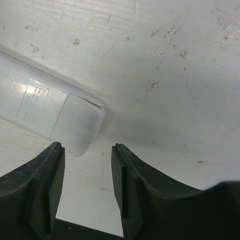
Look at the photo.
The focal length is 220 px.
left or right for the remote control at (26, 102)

left

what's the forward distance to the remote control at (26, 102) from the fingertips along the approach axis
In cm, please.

The remote control at (26, 102) is 5.1 cm ahead.

